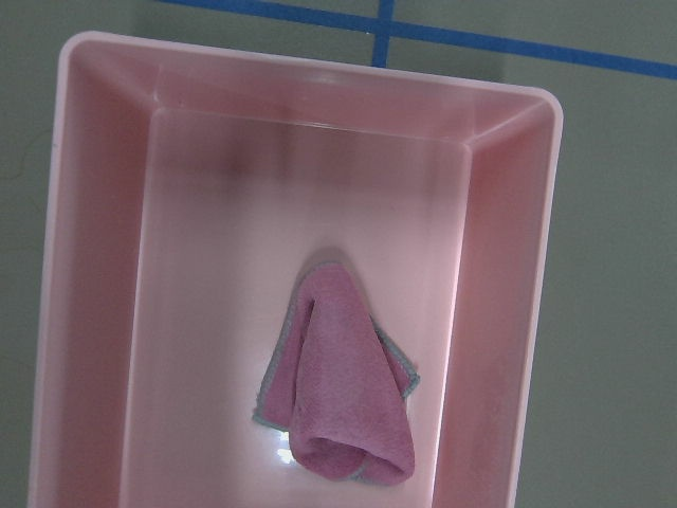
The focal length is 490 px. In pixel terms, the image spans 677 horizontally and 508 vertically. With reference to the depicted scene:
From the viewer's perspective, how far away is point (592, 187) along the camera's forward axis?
352 millimetres

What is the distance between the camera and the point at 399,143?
1.117ft

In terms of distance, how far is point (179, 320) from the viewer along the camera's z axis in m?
0.339

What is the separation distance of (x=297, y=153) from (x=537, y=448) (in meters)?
0.277

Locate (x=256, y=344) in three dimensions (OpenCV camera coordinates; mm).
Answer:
(-59, 65, 344)

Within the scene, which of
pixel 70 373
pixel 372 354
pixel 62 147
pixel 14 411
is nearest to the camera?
pixel 62 147

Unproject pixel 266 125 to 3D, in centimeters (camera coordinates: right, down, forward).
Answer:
(-5.0, -8.7, 33.4)

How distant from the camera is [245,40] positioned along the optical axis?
0.333 metres

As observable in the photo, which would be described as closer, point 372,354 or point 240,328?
point 372,354

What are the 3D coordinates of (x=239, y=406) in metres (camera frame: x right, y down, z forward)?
(-0.071, 0.109, 0.345)

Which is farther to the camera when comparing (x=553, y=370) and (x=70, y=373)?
(x=553, y=370)

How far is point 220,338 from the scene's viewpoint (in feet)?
1.121

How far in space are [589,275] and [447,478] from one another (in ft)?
0.582

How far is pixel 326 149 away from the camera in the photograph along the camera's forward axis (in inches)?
13.29

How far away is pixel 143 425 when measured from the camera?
0.342m

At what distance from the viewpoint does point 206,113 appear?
1.086 feet

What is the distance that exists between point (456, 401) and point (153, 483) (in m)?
0.220

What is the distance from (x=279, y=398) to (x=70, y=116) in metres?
0.216

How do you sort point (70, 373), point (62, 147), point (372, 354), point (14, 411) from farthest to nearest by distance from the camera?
1. point (14, 411)
2. point (372, 354)
3. point (70, 373)
4. point (62, 147)

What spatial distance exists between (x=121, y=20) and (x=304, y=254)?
0.199m

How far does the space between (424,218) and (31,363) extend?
292mm

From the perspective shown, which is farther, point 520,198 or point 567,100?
point 567,100

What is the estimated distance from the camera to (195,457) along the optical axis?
0.346 m
